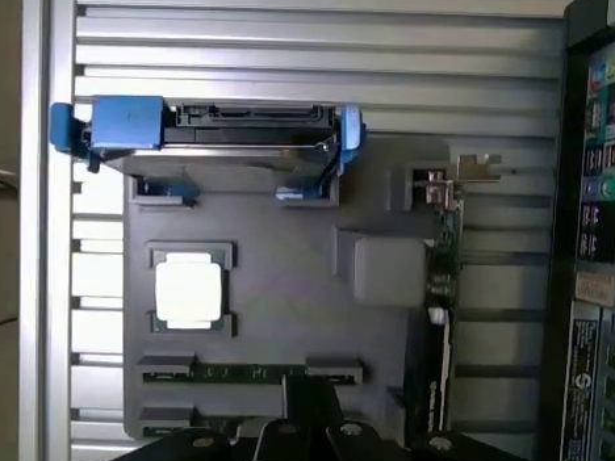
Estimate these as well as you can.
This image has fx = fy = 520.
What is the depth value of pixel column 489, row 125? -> It's roughly 14.1 inches from the lens.
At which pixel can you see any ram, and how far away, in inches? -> column 230, row 373, 13.3 inches
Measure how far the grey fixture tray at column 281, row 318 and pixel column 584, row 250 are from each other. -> Approximately 7.7 inches.
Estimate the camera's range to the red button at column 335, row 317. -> The camera can't see the red button from here.
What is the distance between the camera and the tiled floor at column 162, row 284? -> I can't find the tiled floor in this picture.
